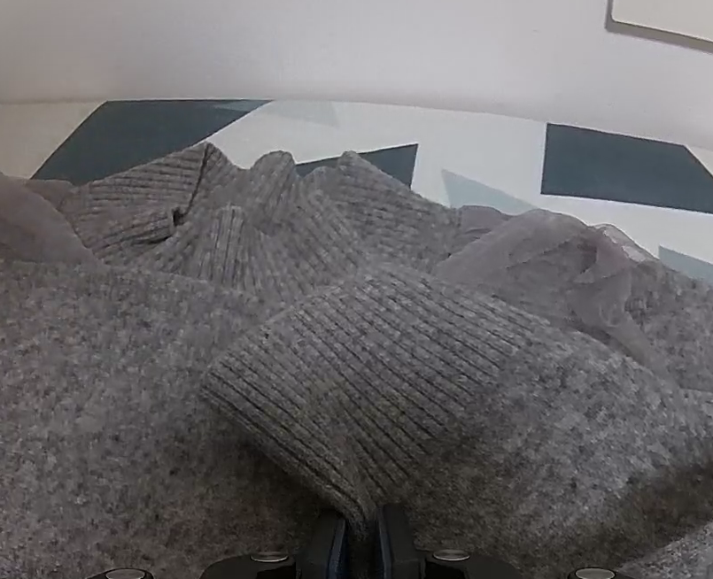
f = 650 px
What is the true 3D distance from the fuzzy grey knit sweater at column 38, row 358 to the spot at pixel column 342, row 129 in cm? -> 20.9 cm.
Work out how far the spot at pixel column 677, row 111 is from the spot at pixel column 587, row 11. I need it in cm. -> 7.7 cm.
